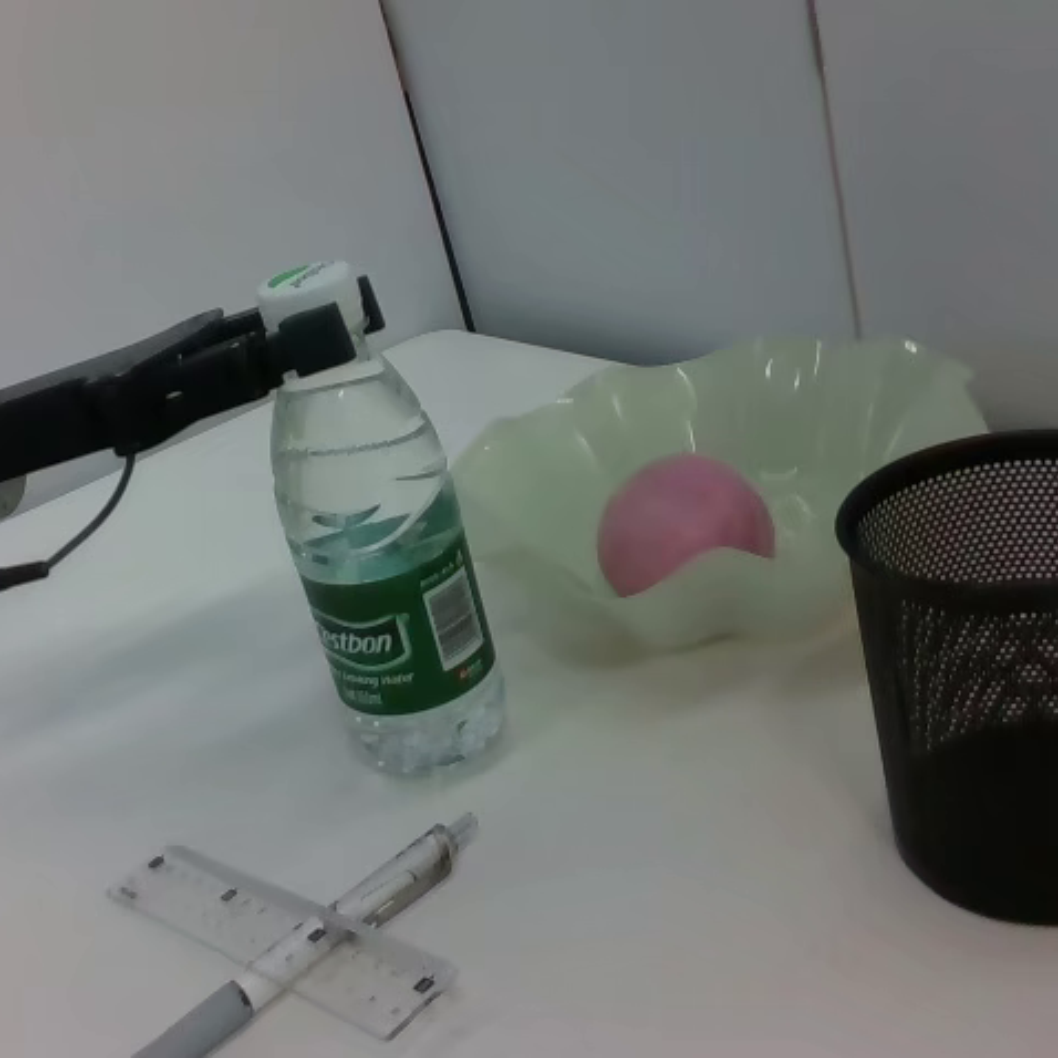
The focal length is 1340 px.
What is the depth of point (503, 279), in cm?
91.7
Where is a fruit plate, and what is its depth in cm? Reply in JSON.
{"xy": [822, 395], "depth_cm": 59.2}
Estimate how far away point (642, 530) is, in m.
0.501
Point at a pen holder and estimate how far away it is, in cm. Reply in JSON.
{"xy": [977, 662], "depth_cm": 31.8}
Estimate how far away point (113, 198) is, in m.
0.845
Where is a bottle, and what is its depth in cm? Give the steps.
Location: (390, 572)
Opposite edges: (298, 271), (445, 763)
Span in pixels = √((445 − 298)² + (763 − 271)²) = 513 px
Actual span ≈ 17.7 cm
Depth = focal length × actual span / span in pixels = 1340 × 17.7 / 513 = 46.2 cm
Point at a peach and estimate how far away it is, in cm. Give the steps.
Location: (687, 530)
Opposite edges: (597, 542), (758, 495)
Span in pixels = √((758 − 597)² + (542 − 495)²) = 168 px
Actual span ≈ 6.2 cm
Depth = focal length × actual span / span in pixels = 1340 × 6.2 / 168 = 49.5 cm
